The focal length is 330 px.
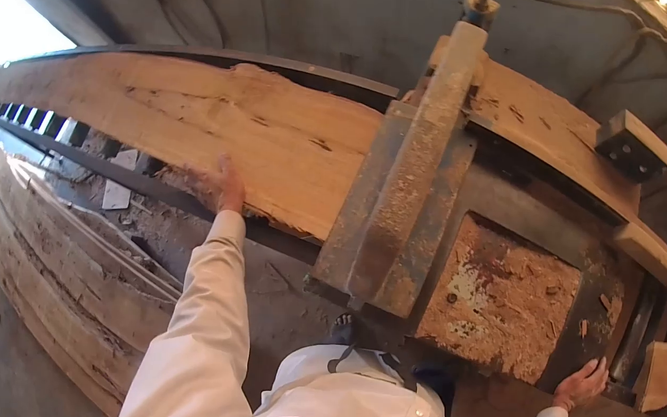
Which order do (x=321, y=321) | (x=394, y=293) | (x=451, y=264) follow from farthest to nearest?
(x=321, y=321), (x=451, y=264), (x=394, y=293)

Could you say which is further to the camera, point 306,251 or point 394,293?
point 306,251

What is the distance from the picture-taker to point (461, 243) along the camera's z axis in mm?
600

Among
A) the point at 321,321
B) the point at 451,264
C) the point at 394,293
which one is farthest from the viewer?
the point at 321,321

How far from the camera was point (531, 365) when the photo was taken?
530 millimetres

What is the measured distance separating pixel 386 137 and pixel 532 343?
0.52 m

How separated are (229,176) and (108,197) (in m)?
1.82

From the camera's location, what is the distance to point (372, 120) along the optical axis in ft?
2.02

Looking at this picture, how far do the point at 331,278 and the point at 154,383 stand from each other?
0.35 metres

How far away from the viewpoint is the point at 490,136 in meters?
0.58

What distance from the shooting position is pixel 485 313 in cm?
57.0

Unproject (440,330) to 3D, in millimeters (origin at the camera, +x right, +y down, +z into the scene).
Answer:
(207, 231, 571)

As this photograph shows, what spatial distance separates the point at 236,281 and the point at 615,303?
0.81m

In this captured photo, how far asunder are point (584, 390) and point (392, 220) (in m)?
0.58

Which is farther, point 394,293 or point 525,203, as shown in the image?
point 525,203

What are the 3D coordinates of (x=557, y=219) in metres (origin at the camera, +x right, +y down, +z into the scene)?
(0.491, 0.004, 0.596)

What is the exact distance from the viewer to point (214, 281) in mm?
434

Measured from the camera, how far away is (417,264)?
539 millimetres

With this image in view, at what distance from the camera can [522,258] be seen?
58.5 cm

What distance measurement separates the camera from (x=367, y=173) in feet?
1.92

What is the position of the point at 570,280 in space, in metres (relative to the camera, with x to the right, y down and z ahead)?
(0.511, 0.134, 0.551)

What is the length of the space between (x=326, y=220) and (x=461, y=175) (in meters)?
0.26
